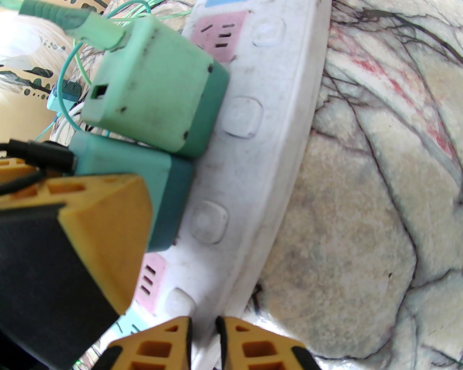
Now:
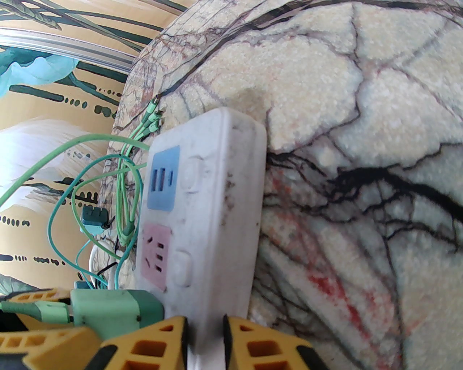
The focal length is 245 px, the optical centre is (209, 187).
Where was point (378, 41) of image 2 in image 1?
out of view
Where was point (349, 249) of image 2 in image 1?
[380, 45]
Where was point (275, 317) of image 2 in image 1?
[325, 95]
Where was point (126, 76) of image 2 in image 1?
out of view
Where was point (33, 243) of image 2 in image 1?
out of view
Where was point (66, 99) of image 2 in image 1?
out of view
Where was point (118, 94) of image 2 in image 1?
out of view
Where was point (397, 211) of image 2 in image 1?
[406, 32]
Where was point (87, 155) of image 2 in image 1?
[62, 47]
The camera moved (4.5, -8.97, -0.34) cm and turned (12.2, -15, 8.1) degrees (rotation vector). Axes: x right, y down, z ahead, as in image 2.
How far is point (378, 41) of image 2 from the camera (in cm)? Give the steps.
Match in image 1: out of view, so can't triangulate
Depth by eye ≈ 6.6 cm
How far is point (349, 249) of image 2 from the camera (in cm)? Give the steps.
Match in image 1: (380, 45)
Lens distortion: too large to triangulate
Depth by eye ≈ 7.3 cm
